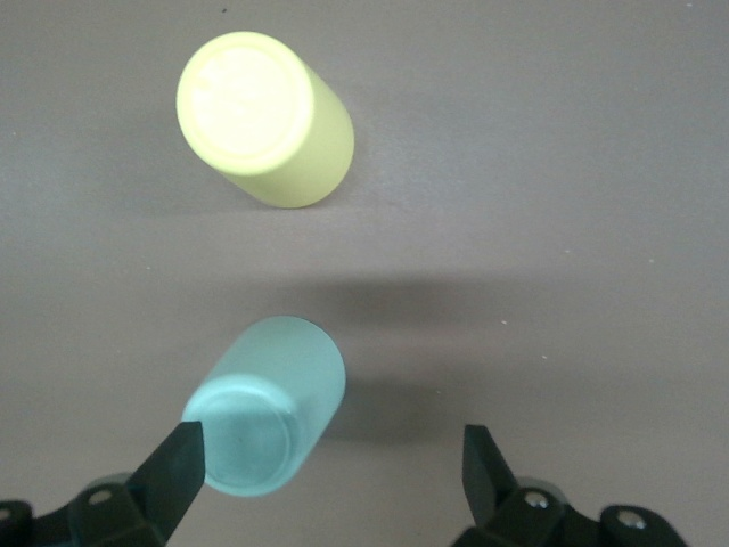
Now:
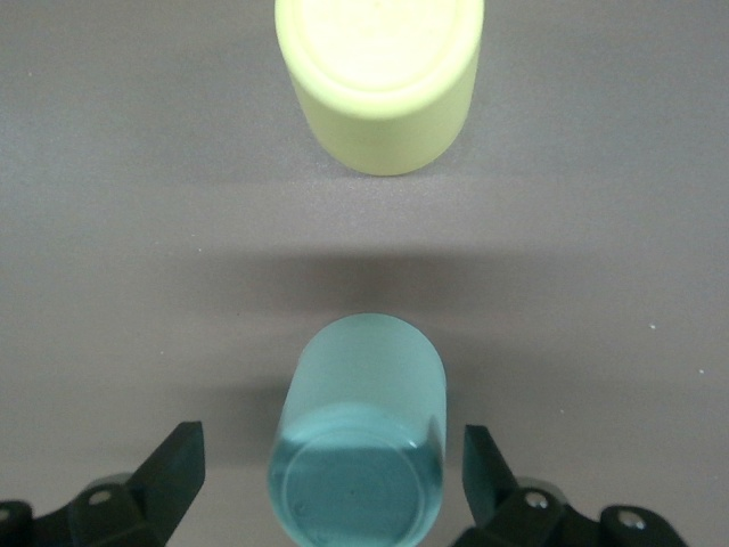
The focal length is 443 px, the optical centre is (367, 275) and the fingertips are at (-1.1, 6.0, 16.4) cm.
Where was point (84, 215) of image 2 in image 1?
[56, 242]
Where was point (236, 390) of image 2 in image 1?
[179, 379]
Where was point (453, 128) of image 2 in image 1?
[332, 173]
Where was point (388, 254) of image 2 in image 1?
[294, 269]
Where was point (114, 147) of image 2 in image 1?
[80, 188]
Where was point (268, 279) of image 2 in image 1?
[202, 290]
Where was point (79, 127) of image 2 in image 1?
[52, 172]
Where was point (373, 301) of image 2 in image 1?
[283, 306]
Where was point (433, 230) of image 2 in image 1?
[329, 249]
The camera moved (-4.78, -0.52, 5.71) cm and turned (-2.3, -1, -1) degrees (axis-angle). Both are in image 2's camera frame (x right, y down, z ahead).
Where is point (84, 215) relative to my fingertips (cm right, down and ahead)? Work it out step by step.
In image 1: (56, 242)
Lens distortion: small, but the shift is too small to rely on once the turn is undone
Depth by eye ~ 21.3 cm
Right of the camera ~ -13.8 cm
Down from the camera ~ -2.9 cm
Offset = (right, down, depth) - fingertips = (-13.8, -2.9, 21.3) - (-1.1, 6.0, 16.4) = (-12.7, -8.9, 4.9) cm
Between the fingers? no
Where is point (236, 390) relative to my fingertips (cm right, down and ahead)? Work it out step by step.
In image 1: (179, 379)
Lens distortion: small
Without the rotation = (179, 379) rotated by (2.3, 1, 1) degrees = (188, 357)
Disparity in x = 188 - 236 = -48 px
Pixels from centre = 188 - 367 = -179 px
Depth = (focal length * move right - pixels from centre * move ahead) / disparity = (443 * (-4.78) - (-179) * 5.71) / (-48) = (-2117.54 - (-1022.09)) / (-48) = -1095.45 / (-48) = 22.8 cm
Right of the camera = (x - centre x) * depth / focal length = (236 - 367) * 22.8 / 443 = -6.7 cm
Down from the camera = (y - centre y) * depth / focal length = (390 - 275) * 22.8 / 443 = 5.9 cm
Offset = (right, down, depth) - fingertips = (-6.7, 5.9, 22.8) - (-1.1, 6.0, 16.4) = (-5.6, -0.1, 6.4) cm
Between the fingers? no
